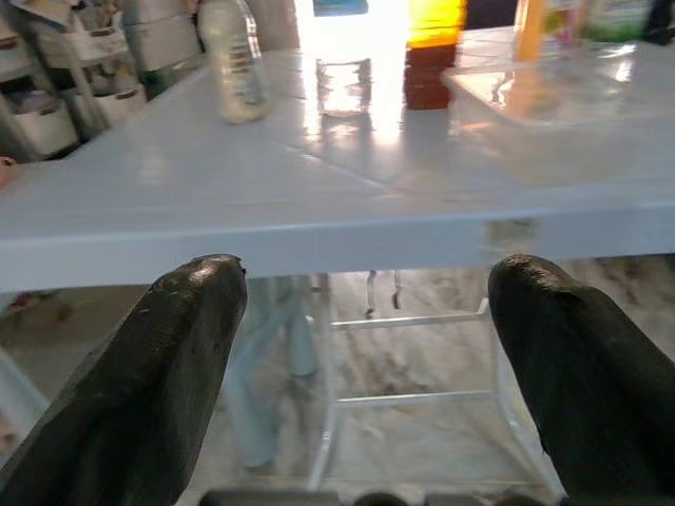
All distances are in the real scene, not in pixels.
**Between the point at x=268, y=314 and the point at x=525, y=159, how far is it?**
62.4 cm.

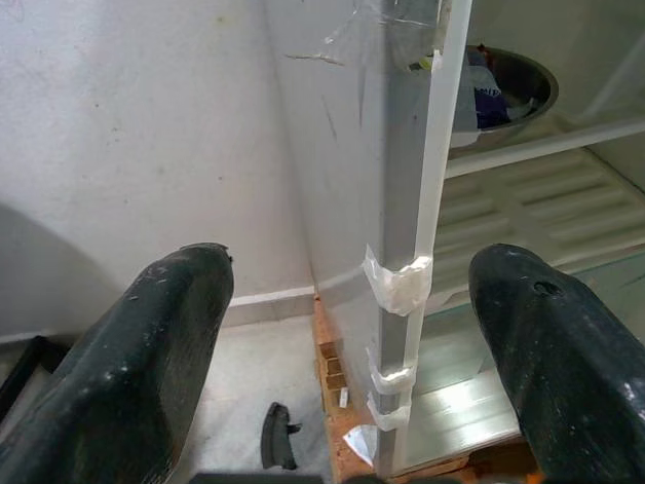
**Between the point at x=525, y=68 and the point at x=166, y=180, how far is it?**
55.2 cm.

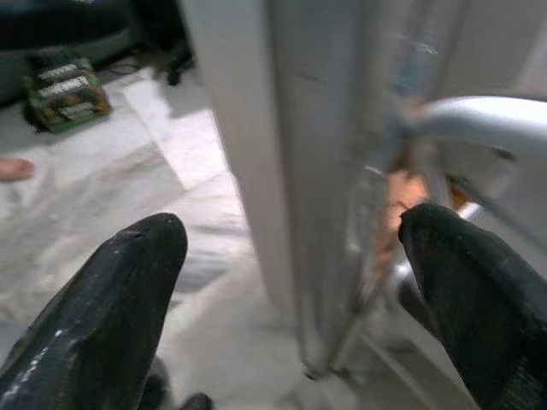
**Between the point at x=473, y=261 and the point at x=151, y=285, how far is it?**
6.8 cm.

